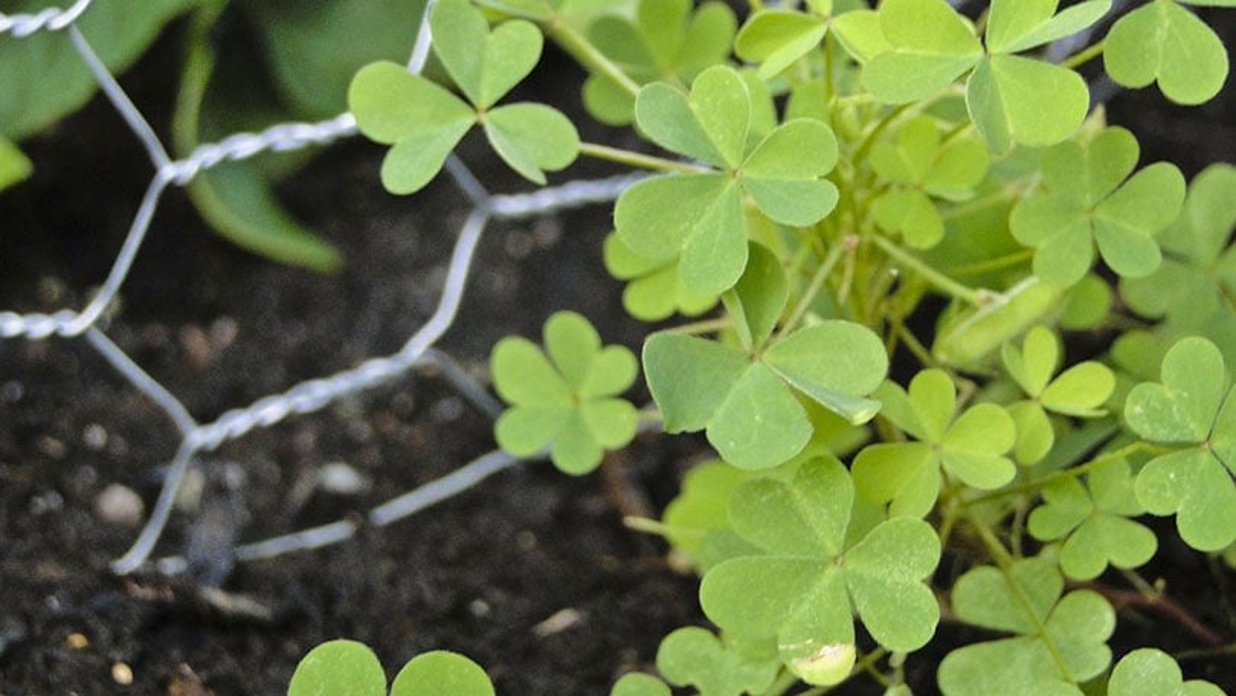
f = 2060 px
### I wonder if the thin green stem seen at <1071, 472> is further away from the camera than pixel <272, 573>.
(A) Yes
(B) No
B

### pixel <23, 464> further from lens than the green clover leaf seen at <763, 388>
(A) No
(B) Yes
B

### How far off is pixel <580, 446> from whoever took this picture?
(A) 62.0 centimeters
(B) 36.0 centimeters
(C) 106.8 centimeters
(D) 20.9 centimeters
D

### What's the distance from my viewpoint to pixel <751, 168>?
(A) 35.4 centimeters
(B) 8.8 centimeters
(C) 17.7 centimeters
C

